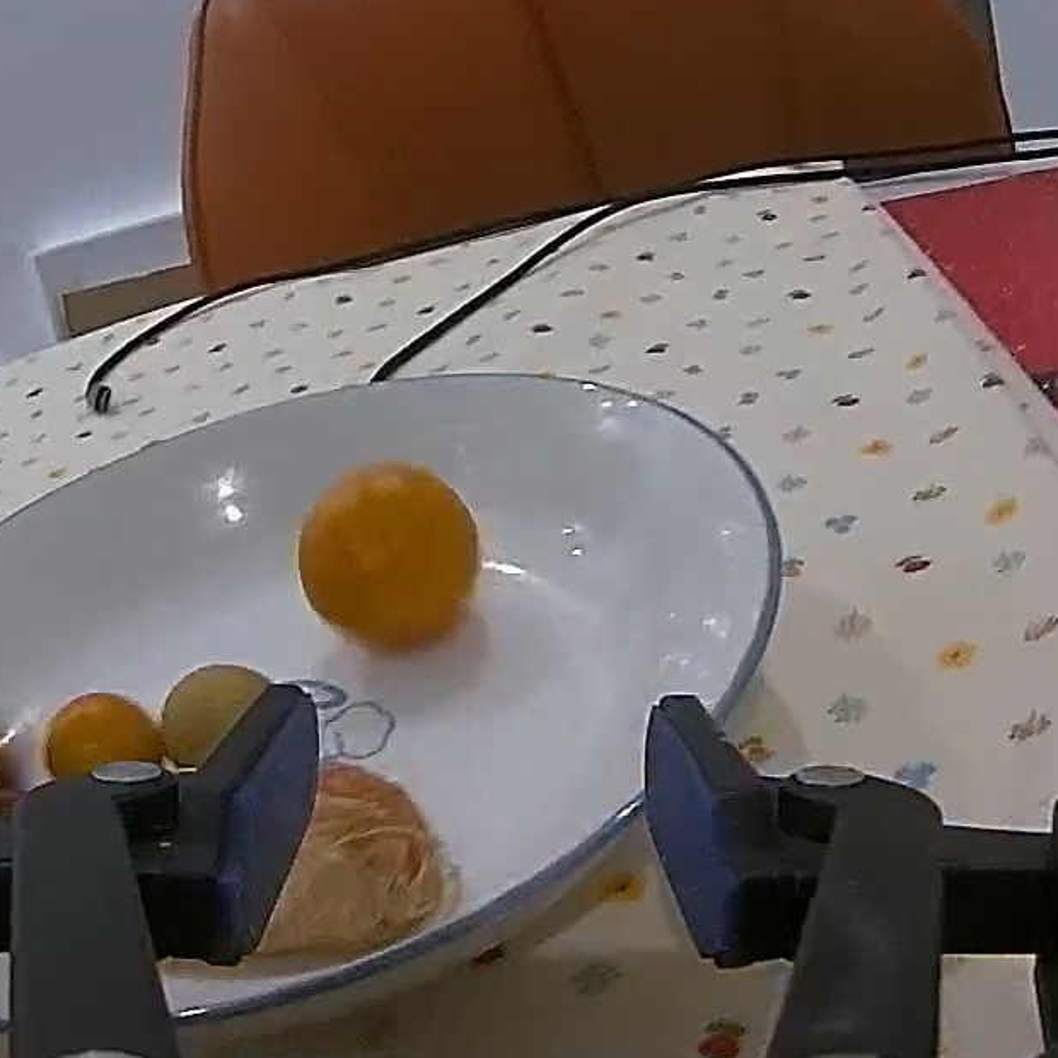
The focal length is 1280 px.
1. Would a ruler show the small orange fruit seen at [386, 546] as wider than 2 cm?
yes
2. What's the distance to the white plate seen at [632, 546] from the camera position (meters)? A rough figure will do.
0.26 m
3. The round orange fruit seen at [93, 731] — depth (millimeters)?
229 mm
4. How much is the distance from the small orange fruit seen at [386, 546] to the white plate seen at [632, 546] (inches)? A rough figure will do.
2 in
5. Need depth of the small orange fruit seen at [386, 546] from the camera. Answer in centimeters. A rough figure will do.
26 cm
